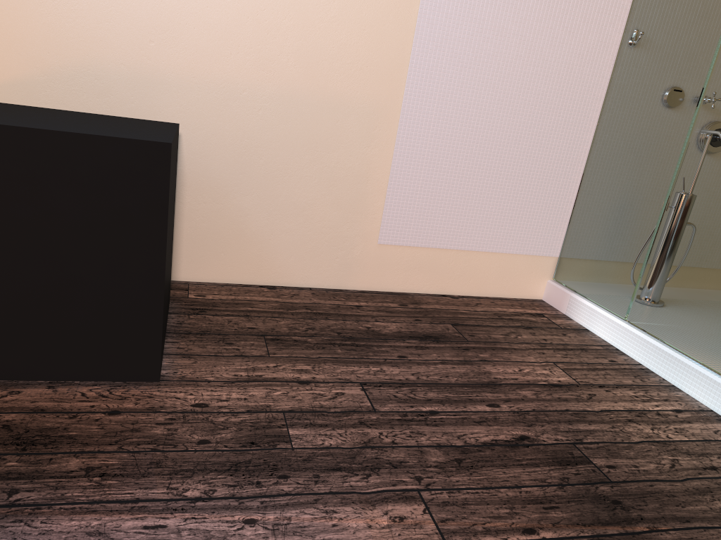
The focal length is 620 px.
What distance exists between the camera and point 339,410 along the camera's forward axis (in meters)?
2.02

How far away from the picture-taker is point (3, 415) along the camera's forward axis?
5.68 ft

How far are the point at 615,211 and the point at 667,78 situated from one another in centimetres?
63

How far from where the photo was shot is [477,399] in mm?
2227

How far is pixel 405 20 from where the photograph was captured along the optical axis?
113 inches

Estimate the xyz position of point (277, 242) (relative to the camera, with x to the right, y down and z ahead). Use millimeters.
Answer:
(-414, -258, 3095)

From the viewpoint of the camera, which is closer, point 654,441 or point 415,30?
point 654,441

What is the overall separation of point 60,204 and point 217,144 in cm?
121

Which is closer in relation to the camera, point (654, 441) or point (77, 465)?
point (77, 465)

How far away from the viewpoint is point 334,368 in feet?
7.62

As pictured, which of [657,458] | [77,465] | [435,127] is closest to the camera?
[77,465]

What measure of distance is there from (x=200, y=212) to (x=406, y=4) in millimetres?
1355

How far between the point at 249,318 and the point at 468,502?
54.0 inches

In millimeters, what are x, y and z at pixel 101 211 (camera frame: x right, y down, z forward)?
(-741, -238, 1787)

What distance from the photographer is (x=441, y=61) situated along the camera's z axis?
297 cm

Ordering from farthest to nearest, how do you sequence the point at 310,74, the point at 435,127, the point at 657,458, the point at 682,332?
the point at 435,127 > the point at 310,74 > the point at 682,332 > the point at 657,458

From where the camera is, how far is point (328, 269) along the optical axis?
321 cm

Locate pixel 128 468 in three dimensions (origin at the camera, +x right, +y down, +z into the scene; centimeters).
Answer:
(-59, 44, 159)

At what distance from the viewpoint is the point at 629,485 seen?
1.82m

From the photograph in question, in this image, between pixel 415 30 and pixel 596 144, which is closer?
pixel 415 30

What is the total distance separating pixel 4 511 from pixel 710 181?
2.65 m

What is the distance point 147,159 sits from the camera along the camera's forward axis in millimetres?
1766

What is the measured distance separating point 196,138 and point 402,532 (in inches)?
80.0
